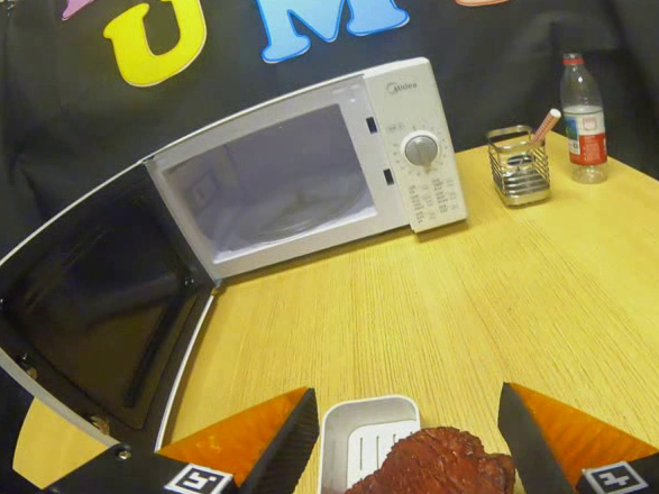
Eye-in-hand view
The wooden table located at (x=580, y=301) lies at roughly 26.2 cm from the camera.
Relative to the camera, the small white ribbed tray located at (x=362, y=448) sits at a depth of 22.3 cm.
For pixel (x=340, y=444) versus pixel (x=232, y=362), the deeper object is pixel (x=232, y=362).
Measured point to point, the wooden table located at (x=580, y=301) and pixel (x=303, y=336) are 27.8 cm apart.
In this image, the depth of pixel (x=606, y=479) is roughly 4.9 cm.
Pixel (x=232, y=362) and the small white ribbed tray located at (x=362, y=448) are 20.9 cm apart.
